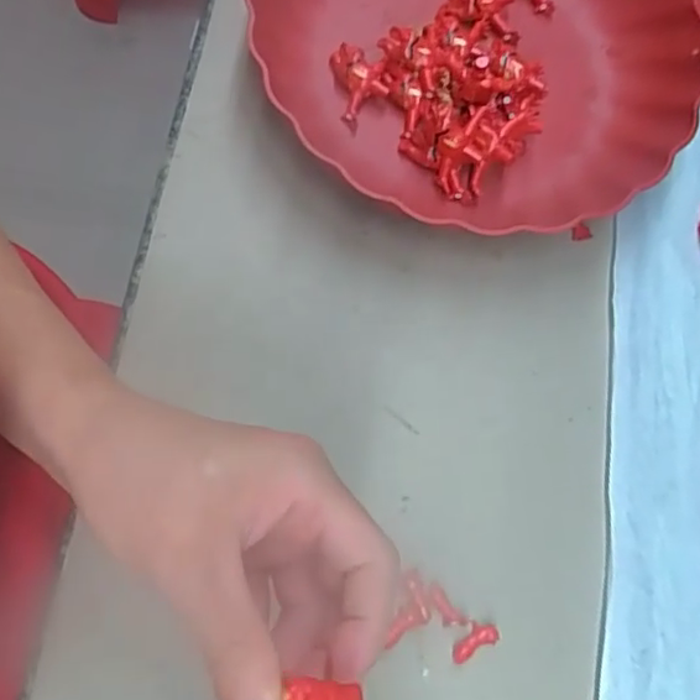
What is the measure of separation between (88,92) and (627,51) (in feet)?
3.668

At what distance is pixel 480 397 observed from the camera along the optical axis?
370 mm

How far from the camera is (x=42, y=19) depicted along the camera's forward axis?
3.921 ft

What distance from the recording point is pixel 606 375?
15.01 inches

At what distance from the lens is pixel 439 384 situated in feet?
1.211

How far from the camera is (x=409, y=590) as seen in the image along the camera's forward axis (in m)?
0.339

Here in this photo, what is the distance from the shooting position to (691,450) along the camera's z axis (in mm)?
371

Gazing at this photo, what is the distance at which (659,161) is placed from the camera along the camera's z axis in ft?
1.207

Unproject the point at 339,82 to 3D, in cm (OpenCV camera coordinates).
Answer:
(-0.6, -15.3, 39.8)

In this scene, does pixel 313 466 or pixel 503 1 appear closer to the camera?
pixel 313 466

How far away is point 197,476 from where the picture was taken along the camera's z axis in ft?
0.713

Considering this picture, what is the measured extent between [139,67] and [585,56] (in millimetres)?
978

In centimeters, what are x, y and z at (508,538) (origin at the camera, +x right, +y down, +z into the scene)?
(7.5, 8.9, 35.5)

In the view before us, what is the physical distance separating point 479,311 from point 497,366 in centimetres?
3.1

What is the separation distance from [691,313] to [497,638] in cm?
19.2

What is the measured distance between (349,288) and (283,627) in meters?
0.184

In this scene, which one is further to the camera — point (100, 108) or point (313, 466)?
point (100, 108)

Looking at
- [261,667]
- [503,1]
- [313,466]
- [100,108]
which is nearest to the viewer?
[261,667]

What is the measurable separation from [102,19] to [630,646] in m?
1.191

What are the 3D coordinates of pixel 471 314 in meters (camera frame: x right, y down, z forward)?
(0.063, -0.019, 0.379)

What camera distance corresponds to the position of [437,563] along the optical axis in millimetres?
348

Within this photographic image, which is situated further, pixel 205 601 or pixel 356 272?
pixel 356 272

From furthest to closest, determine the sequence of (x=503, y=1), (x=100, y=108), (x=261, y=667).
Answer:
(x=100, y=108) > (x=503, y=1) > (x=261, y=667)
